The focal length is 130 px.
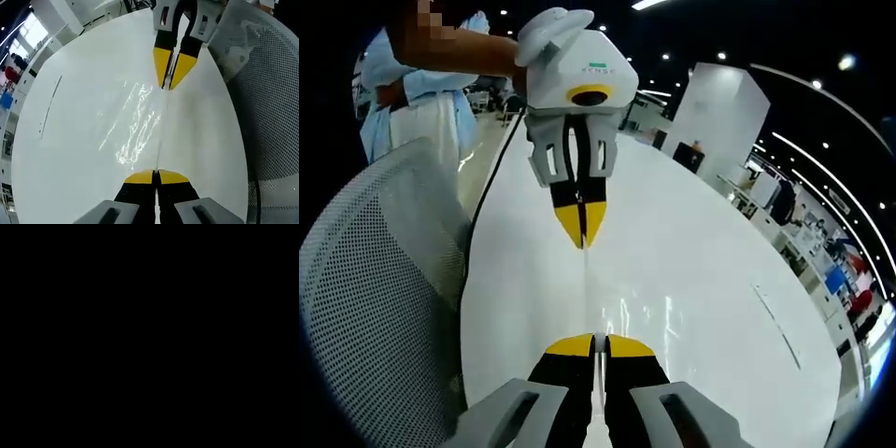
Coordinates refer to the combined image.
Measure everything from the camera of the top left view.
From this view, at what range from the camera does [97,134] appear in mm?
262

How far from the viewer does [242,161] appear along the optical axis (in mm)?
154

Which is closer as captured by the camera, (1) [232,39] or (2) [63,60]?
(1) [232,39]

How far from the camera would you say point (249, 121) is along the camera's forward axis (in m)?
0.20

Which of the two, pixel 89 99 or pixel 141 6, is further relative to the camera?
pixel 141 6

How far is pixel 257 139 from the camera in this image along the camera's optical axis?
179mm

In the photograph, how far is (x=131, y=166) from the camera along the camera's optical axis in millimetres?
211

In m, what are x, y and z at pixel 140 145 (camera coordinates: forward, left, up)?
(0.223, 0.017, -0.061)

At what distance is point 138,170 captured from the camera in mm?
204

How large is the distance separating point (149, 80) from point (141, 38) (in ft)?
0.71

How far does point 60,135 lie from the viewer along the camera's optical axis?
30.2cm

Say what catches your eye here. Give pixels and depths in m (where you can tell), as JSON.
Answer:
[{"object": "white table", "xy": [68, 165], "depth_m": 0.250}, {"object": "clear plastic zip bag", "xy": [134, 125]}, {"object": "grey mesh chair", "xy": [283, 117]}]

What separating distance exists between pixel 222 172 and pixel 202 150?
52mm

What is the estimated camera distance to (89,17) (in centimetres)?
306.7

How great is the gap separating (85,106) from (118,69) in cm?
13.9

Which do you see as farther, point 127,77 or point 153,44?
point 153,44

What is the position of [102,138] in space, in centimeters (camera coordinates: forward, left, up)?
(25.3, 10.3, -5.7)

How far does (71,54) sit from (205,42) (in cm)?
71.6
